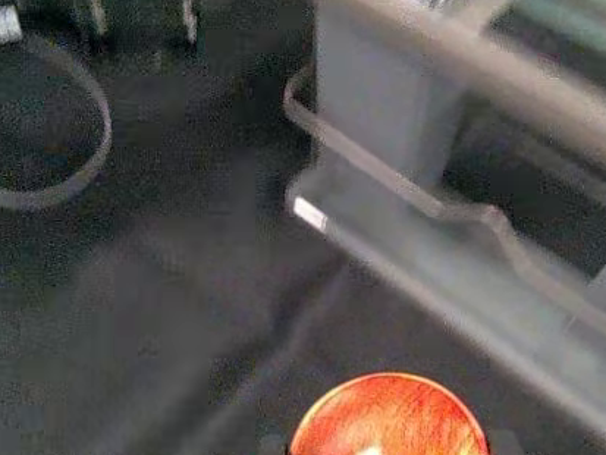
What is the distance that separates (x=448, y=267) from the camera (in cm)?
31.9

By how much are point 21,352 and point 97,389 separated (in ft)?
0.15

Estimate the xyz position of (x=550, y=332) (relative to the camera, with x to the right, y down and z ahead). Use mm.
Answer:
(132, 56, 296)

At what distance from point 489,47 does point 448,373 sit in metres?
0.17

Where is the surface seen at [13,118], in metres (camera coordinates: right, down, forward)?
(-0.184, -0.070, 0.385)

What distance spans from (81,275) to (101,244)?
0.068 ft

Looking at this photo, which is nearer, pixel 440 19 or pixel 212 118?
pixel 440 19

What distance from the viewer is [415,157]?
26.0cm

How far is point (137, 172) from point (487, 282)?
0.22 meters

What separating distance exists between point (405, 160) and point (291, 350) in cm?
11.5

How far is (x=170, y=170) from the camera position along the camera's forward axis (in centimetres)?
36.3

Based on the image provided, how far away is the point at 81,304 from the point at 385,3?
0.727 feet

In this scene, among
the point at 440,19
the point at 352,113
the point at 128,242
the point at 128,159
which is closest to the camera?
the point at 440,19

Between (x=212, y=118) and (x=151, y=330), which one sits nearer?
(x=151, y=330)

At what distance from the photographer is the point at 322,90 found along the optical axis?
271mm

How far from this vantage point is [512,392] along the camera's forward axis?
283 mm

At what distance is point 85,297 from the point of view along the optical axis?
318 millimetres

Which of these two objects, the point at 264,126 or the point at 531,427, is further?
the point at 264,126

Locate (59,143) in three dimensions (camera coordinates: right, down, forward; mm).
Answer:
(-151, -53, 374)

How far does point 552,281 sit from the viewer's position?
0.31m

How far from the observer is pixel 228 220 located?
343 millimetres

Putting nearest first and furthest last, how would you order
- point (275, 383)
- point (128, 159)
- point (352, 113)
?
1. point (352, 113)
2. point (275, 383)
3. point (128, 159)

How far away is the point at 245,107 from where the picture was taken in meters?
0.39
